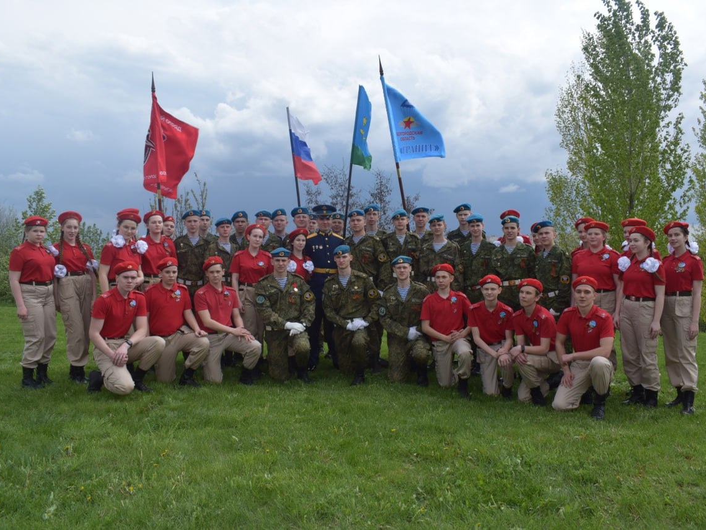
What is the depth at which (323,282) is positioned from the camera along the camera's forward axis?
28.7 ft

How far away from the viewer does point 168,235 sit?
859 centimetres

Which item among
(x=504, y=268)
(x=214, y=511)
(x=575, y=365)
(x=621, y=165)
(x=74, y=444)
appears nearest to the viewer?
(x=214, y=511)

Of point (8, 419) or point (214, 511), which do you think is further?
point (8, 419)

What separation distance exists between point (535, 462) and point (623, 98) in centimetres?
1528

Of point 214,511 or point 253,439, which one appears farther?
point 253,439

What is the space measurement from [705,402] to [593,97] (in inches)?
505

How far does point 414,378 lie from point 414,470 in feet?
11.2

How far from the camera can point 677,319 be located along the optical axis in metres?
6.36

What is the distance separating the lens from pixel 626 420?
19.1 ft

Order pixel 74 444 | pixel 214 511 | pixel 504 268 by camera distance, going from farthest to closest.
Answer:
1. pixel 504 268
2. pixel 74 444
3. pixel 214 511

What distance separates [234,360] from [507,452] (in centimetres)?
535

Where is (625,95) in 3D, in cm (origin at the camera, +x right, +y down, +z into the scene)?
(842, -523, 1653)

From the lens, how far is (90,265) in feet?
24.3

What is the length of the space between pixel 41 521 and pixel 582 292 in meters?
5.57

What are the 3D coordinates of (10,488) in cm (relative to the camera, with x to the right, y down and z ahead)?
(-265, 173, 422)

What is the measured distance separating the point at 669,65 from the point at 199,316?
16.3 metres

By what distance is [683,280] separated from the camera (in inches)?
248

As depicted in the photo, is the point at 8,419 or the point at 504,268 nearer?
the point at 8,419

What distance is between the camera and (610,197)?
16767 millimetres

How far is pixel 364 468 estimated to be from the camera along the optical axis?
15.1 feet

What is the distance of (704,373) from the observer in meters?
8.55

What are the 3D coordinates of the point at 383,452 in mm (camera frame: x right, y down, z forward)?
(281, 1726, 4965)
